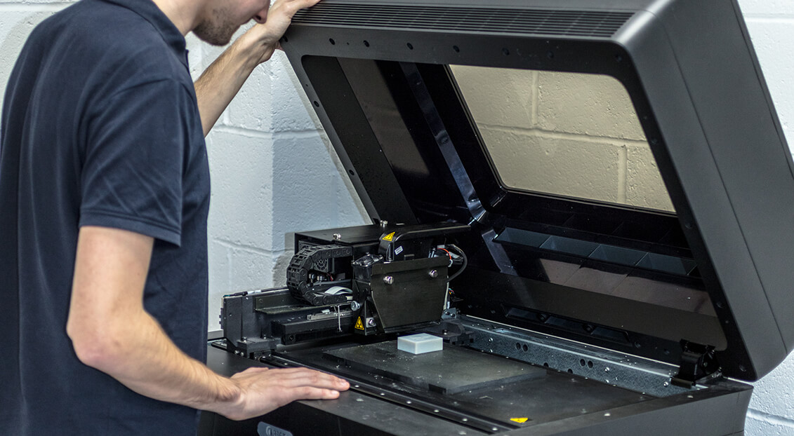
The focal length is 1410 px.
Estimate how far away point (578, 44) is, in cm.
202.2
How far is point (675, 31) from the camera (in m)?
2.028
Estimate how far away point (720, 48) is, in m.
2.110
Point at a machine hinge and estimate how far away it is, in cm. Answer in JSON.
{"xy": [696, 365], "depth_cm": 234.0}
